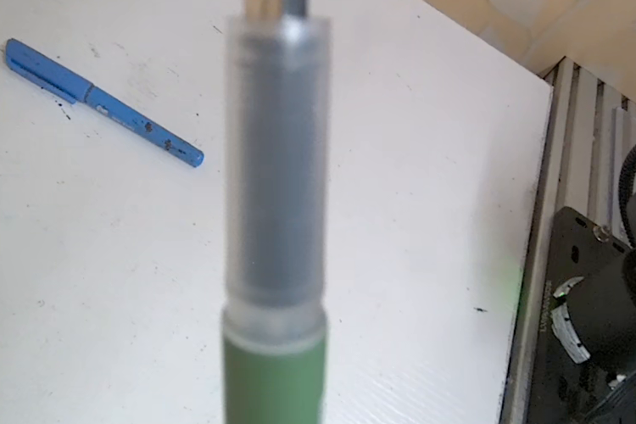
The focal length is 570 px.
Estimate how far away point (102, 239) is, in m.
0.316
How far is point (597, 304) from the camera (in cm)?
35.5
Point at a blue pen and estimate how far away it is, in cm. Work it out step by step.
Position in the image: (22, 56)
Edge pixels: (4, 49), (202, 160)
Span in the image = sqrt((202 - 4)^2 + (160 - 49)^2) = 227 px
Real span ≈ 13.7 cm
Depth = focal length * real span / span in the image = 570 * 13.7 / 227 = 34.4 cm
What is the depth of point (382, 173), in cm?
41.9
